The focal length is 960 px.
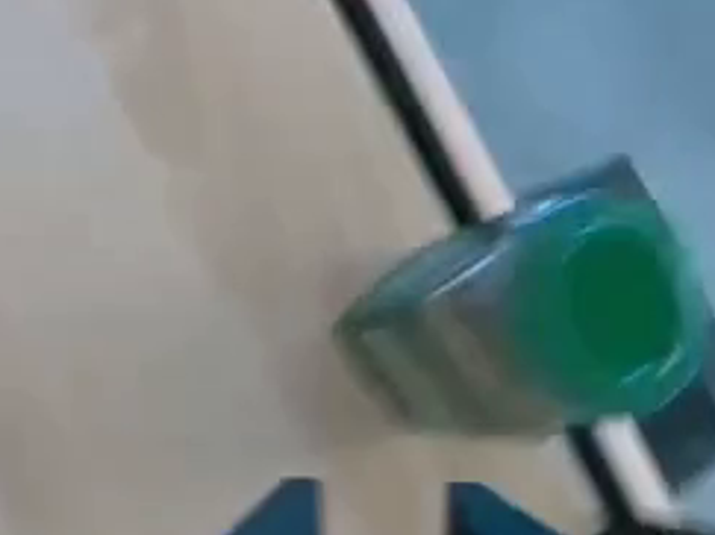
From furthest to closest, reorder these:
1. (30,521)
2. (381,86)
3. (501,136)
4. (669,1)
(669,1)
(501,136)
(381,86)
(30,521)

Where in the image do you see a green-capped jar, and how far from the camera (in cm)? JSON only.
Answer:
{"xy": [545, 330], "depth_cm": 17.9}

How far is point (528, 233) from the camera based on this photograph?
18.6 centimetres

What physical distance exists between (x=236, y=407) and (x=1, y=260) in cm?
7.6

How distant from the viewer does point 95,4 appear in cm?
26.8

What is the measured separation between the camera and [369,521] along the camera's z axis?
0.27 m

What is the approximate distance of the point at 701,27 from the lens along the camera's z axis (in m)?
1.30

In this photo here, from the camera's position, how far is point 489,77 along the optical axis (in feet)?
3.92

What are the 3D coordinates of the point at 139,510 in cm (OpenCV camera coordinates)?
(-6.0, 6.7, 25.4)

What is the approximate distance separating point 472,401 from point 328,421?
0.07 meters

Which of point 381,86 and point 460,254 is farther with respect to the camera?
point 381,86

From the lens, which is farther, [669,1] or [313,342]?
[669,1]

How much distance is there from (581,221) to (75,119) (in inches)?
5.78

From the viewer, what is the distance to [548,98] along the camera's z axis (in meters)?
1.22

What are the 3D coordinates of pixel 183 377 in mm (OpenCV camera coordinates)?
(-49, 31, 262)

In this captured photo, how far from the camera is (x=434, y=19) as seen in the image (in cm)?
118.3

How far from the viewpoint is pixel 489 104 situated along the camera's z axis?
1189 mm

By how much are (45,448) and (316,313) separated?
84 millimetres
